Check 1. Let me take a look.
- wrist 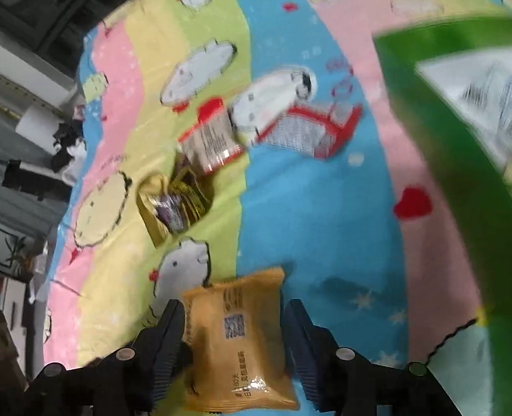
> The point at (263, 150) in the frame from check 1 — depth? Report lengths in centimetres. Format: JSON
{"value_cm": 22.5}
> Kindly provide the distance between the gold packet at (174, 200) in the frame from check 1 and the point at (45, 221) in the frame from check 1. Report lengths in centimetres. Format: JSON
{"value_cm": 206.5}
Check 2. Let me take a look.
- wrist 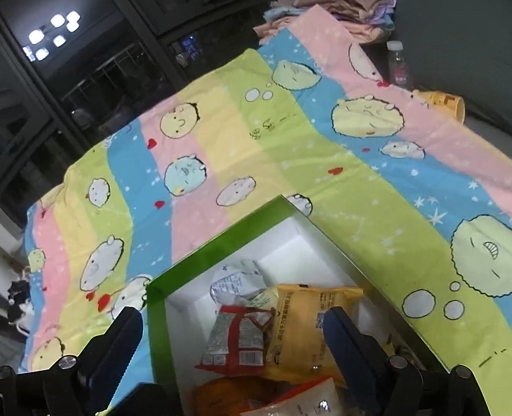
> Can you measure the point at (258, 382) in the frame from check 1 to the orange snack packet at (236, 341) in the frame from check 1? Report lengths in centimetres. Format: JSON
{"value_cm": 2.6}
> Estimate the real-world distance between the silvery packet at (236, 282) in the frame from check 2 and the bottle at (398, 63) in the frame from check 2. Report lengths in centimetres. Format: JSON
{"value_cm": 59.3}
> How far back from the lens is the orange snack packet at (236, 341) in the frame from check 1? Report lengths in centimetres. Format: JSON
{"value_cm": 12.2}
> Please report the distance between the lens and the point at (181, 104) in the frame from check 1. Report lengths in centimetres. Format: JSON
{"value_cm": 35.5}
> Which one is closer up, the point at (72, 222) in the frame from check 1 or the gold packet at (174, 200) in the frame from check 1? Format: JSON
{"value": "gold packet at (174, 200) in the frame from check 1"}
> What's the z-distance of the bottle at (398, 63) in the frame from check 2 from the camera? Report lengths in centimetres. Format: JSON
{"value_cm": 46.6}
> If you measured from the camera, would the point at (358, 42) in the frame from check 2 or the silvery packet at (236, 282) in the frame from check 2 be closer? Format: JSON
{"value": "silvery packet at (236, 282) in the frame from check 2"}
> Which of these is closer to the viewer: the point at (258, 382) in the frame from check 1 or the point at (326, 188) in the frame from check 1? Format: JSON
{"value": "point at (258, 382) in the frame from check 1"}
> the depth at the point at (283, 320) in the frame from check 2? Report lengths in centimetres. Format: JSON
{"value_cm": 19.7}
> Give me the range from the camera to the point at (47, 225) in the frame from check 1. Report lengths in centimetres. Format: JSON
{"value_cm": 156.4}
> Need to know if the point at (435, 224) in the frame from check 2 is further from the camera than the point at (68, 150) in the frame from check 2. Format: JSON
{"value": false}
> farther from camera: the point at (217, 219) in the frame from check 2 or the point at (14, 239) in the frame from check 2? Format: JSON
{"value": "point at (14, 239) in the frame from check 2"}
